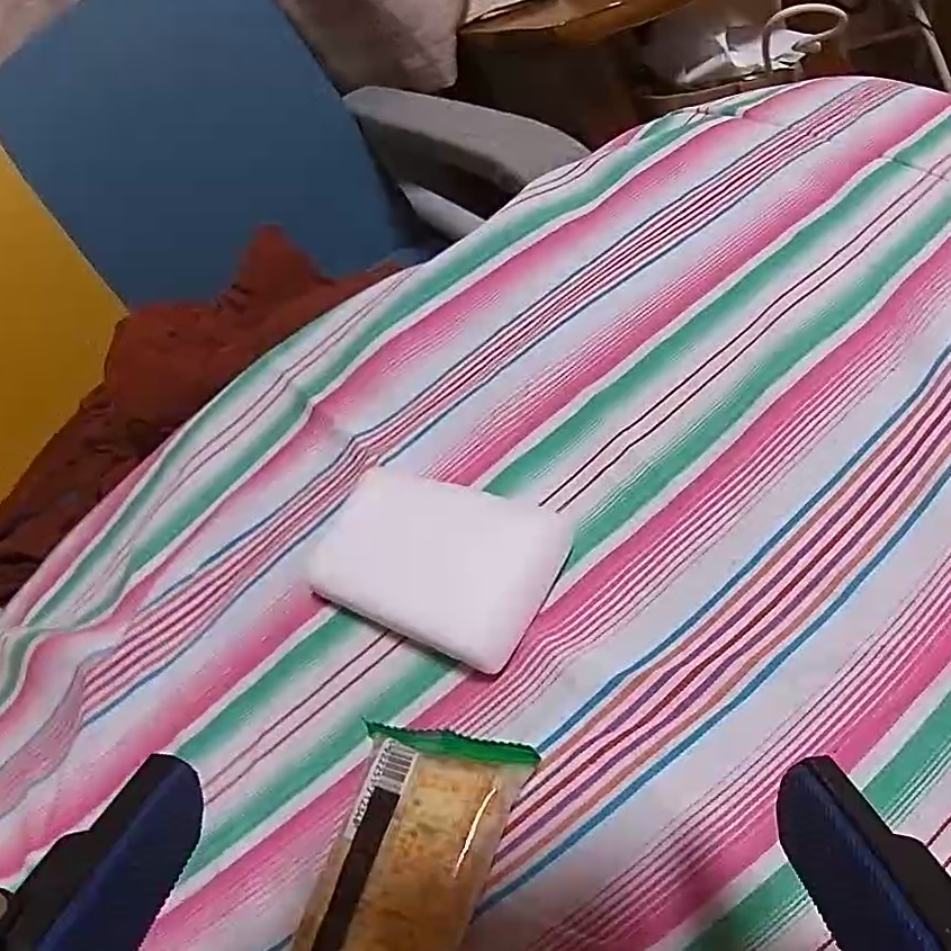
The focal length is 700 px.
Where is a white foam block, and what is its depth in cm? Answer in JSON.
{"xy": [449, 566], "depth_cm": 23.9}
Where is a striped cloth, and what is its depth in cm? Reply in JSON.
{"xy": [950, 465], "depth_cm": 20.0}
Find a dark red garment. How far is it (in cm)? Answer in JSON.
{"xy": [175, 353], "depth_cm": 39.8}
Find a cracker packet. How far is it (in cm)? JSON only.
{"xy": [393, 897], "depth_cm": 18.0}
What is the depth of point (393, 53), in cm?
72.1
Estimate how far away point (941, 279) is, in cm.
24.3
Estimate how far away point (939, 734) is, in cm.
16.0
